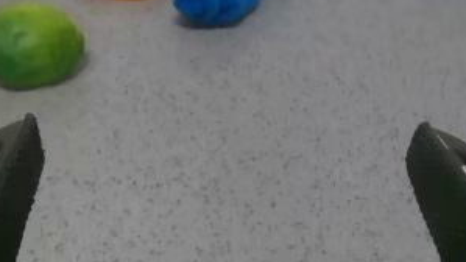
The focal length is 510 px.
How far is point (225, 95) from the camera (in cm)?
41.4
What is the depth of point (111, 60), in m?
0.444
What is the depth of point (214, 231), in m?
0.318
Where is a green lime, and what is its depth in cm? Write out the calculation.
Pixel: (25, 47)
Edges: (27, 3), (27, 88)
Span in pixels = 88 - 3 = 85 px
Actual span ≈ 6.4 cm
Depth = focal length * actual span / span in pixels = 510 * 6.4 / 85 = 38.4 cm
